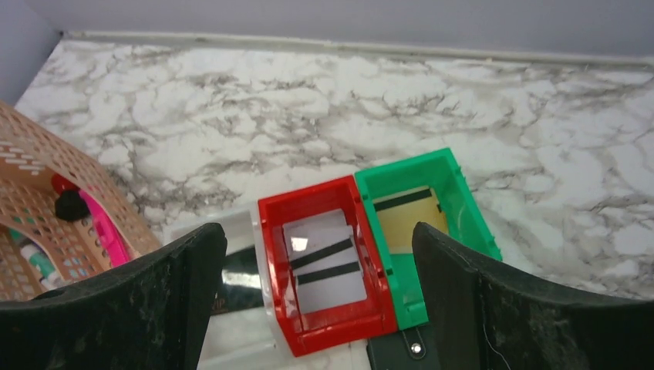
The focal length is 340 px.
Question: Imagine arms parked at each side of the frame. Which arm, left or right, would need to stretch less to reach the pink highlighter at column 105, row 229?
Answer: Left

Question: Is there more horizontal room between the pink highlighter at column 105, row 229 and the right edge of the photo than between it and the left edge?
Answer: Yes

